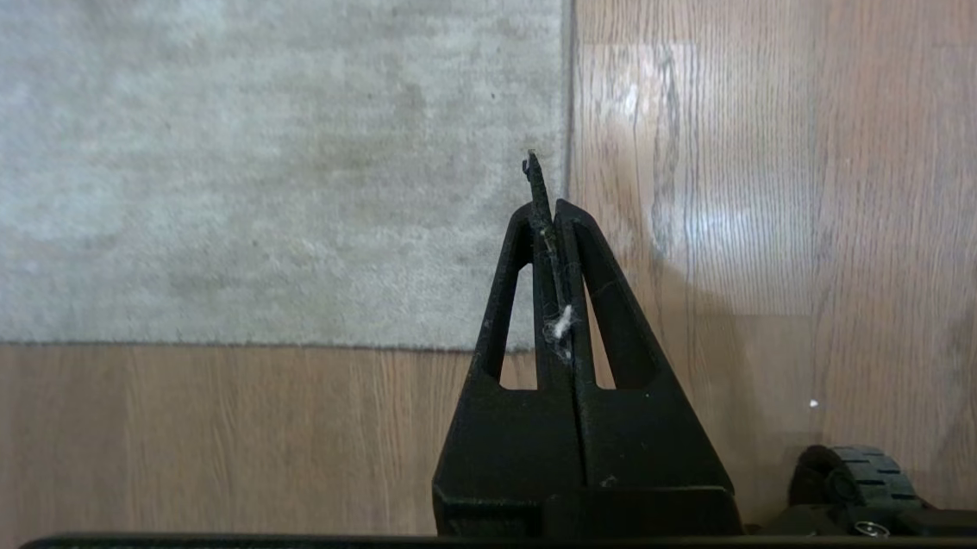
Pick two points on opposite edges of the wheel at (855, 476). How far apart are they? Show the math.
Actual size ≈ 10.9 cm
Edges: (793, 474), (908, 479)
Apparent size = √((908 − 793)² + (479 − 474)²) = 115 px
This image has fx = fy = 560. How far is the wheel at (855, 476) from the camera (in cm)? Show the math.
Depth = focal length × actual size ÷ apparent size = 560 × 10.9 ÷ 115 = 53.1 cm
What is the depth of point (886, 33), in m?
0.61
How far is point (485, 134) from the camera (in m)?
0.61
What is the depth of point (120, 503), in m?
0.64
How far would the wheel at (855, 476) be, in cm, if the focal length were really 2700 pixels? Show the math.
Depth = focal length × actual size ÷ apparent size = 2700 × 10.9 ÷ 115 = 255.9 cm
